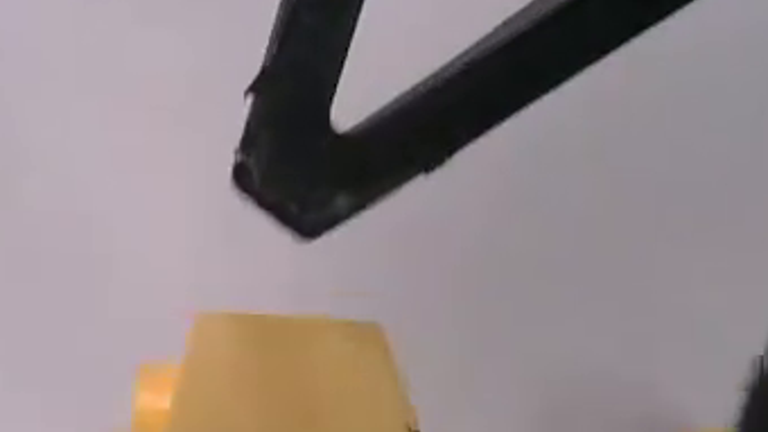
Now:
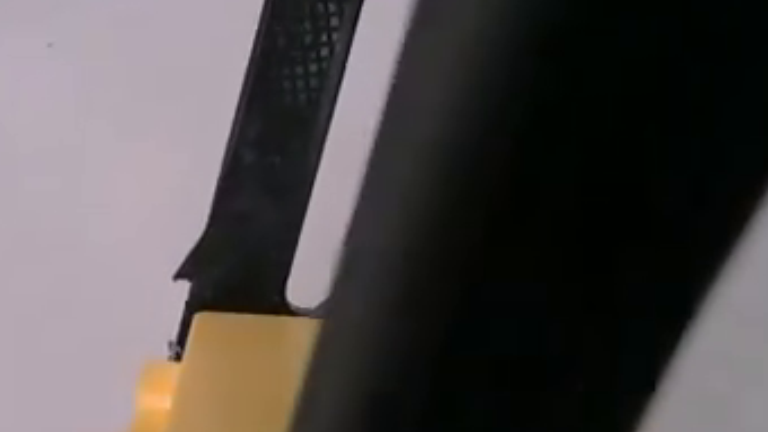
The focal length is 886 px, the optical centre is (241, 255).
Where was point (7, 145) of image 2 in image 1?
[27, 68]
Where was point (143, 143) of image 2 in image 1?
[161, 71]
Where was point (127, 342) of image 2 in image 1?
[146, 260]
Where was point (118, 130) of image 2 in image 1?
[136, 56]
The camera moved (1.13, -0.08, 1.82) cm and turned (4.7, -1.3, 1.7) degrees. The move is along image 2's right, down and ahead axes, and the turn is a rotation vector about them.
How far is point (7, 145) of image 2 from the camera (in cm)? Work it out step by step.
Match in image 1: (27, 68)
Lens distortion: small
Corrected for the turn = (27, 68) rotated by (-4.7, 1.3, -1.7) degrees = (47, 150)
Parallax in x = 47 - 7 = 40 px
Pixels from centre = 47 - 241 = -194 px
Depth = (focal length * move right - pixels from centre * move ahead) / parallax = (886 * 1.13 - (-194) * 1.82) / 40 = (1001.18 - (-353.08)) / 40 = 1354.26 / 40 = 33.9 cm
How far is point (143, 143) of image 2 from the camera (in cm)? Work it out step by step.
Match in image 1: (161, 71)
Lens distortion: small
Corrected for the turn = (161, 71) rotated by (-4.7, 1.3, -1.7) degrees = (178, 148)
Parallax in x = 178 - 143 = 35 px
Pixels from centre = 178 - 241 = -63 px
Depth = (focal length * move right - pixels from centre * move ahead) / parallax = (886 * 1.13 - (-63) * 1.82) / 35 = (1001.18 - (-114.66)) / 35 = 1115.84 / 35 = 31.9 cm
